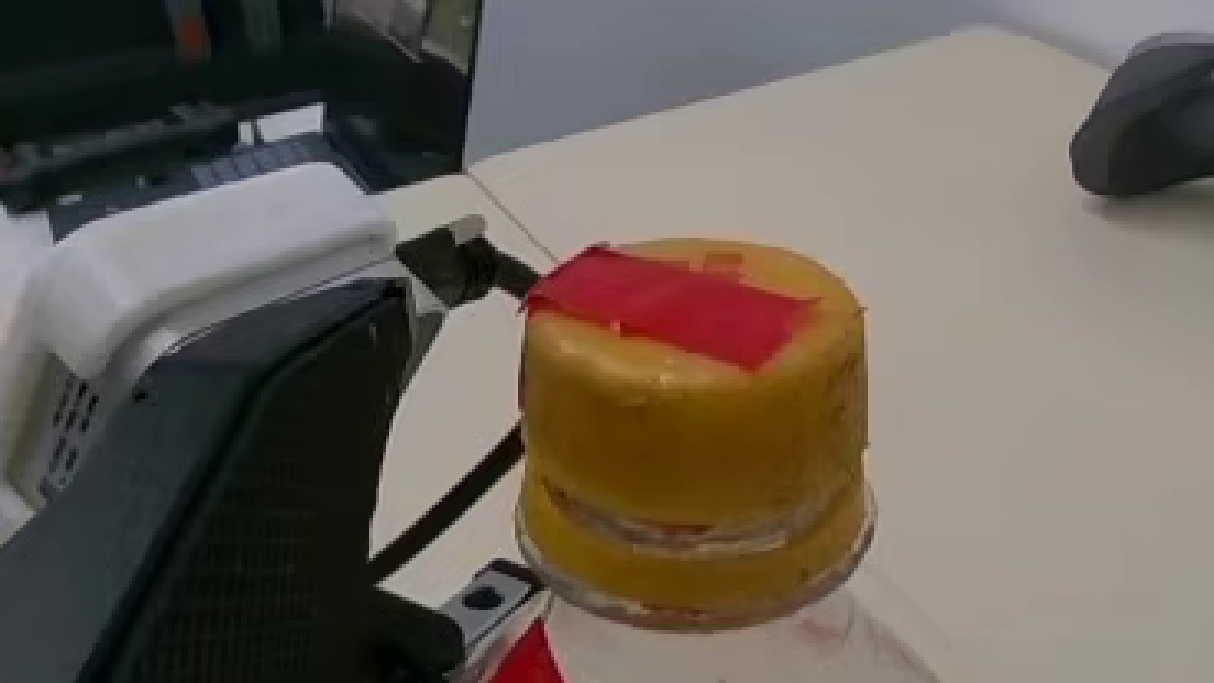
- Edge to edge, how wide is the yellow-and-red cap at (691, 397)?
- The yellow-and-red cap at (691, 397) has a width of 2.6 cm.
